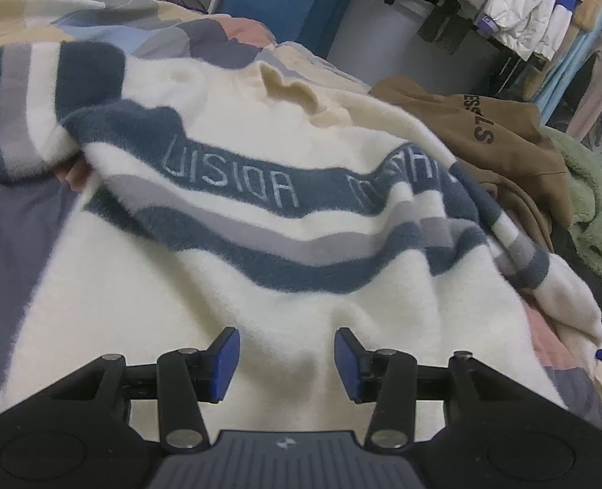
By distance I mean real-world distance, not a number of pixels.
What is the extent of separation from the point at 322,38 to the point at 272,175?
2065 millimetres

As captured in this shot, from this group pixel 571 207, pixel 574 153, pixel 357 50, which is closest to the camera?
pixel 571 207

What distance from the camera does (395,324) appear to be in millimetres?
205

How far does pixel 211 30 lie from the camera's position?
1.990 ft

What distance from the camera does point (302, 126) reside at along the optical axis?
1.464 ft

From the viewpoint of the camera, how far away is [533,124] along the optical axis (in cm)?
55.5

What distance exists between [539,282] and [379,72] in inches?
83.89

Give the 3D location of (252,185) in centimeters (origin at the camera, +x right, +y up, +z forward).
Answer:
(-4.4, 5.4, 31.2)

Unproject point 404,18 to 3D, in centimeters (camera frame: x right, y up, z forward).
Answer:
(68.5, 147.6, 183.7)

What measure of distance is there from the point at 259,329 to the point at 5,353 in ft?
0.48

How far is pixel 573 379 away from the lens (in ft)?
0.99

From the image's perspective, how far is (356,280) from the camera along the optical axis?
0.24 metres

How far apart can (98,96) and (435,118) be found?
0.54 metres

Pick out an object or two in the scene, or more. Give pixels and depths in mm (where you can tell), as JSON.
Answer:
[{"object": "cream sweater", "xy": [205, 289], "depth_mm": 191}, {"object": "fuzzy green garment", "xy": [600, 214]}, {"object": "patchwork bedspread", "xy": [1, 251], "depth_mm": 166}, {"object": "brown hoodie", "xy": [488, 131], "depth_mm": 533}, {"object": "clothes rack", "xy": [544, 15]}]

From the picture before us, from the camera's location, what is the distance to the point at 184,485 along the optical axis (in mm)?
45

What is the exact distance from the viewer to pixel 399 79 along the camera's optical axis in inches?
32.57

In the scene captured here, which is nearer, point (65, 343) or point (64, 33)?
point (65, 343)

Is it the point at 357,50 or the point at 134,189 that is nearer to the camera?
the point at 134,189
